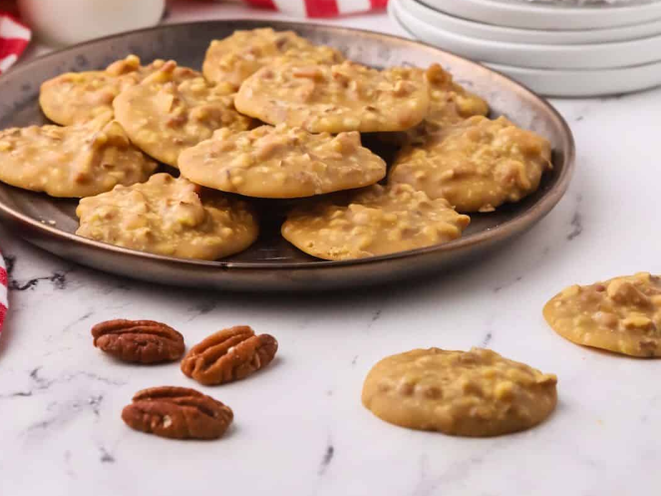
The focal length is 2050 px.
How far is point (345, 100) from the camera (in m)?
0.740
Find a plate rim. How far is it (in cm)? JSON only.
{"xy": [312, 263], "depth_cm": 64.7}
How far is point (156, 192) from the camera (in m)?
0.690
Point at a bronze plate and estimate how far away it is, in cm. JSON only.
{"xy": [268, 245], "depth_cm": 68.5}
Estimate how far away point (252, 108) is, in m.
0.731
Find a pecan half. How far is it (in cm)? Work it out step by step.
Pixel: (177, 413)
Edge pixels: (124, 407), (232, 419)
Size in pixels = sqrt((232 - 124)^2 + (419 - 407)^2) = 109 px
True size ≈ 3.2 cm
Distance from the camera = focal length * true size / size in pixels = 2050 * 3.2 / 109 = 60.2 cm
